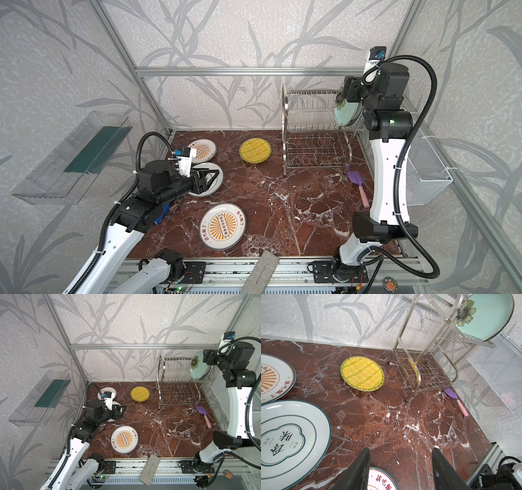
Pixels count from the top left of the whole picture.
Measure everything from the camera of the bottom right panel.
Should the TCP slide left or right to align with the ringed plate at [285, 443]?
Confirmed: left.

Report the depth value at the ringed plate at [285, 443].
The ringed plate at [285, 443] sits about 10.6 inches away.

